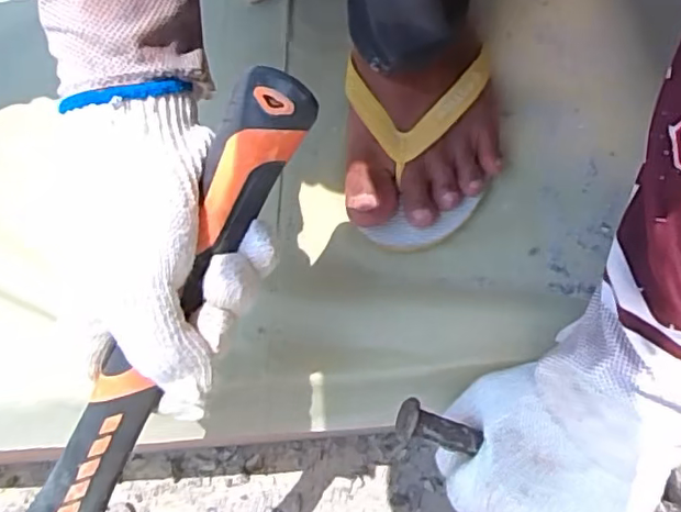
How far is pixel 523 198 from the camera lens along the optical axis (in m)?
0.43

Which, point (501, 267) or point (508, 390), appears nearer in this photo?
point (508, 390)

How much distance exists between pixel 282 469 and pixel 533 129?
1.248 ft

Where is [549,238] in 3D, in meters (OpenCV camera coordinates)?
(0.139, -0.012, 0.422)

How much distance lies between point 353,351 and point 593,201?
191 mm

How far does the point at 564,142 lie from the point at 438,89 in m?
0.10

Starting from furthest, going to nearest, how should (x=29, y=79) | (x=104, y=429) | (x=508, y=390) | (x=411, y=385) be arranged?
(x=29, y=79), (x=411, y=385), (x=508, y=390), (x=104, y=429)

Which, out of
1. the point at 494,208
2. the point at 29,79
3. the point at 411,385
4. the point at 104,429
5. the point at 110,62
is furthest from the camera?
the point at 29,79

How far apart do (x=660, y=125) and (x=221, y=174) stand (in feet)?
0.64

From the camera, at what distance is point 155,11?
0.902 ft

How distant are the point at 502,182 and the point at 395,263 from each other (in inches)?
3.75

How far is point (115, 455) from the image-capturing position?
0.30 meters

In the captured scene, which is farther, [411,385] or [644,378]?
[411,385]

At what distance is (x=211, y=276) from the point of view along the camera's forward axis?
0.917 feet

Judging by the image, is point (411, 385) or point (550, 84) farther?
point (550, 84)

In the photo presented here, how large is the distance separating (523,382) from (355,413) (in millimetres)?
111

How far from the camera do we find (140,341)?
264 mm

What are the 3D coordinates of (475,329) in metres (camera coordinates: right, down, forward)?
(0.083, 0.043, 0.396)

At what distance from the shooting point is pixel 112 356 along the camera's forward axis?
0.30 meters

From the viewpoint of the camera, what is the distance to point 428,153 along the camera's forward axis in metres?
0.41

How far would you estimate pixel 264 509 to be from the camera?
596 millimetres

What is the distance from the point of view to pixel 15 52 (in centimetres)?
50.0

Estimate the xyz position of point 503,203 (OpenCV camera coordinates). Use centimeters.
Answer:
(11.2, -3.7, 43.3)
